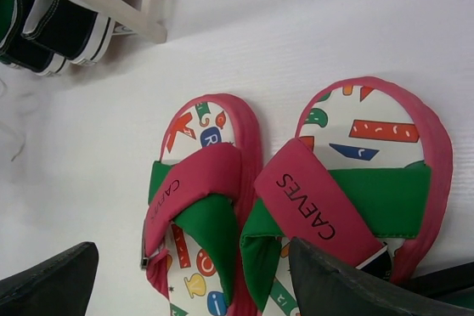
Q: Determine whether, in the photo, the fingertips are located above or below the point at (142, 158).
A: below
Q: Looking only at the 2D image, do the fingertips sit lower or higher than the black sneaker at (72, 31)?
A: lower
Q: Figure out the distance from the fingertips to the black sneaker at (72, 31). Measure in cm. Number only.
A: 29.6
